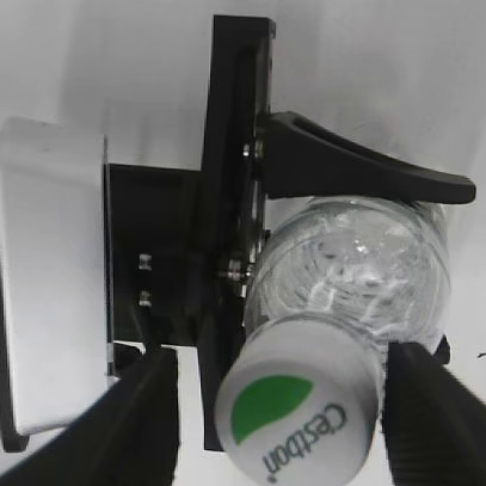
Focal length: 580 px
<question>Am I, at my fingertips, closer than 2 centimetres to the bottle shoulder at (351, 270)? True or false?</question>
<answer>false</answer>
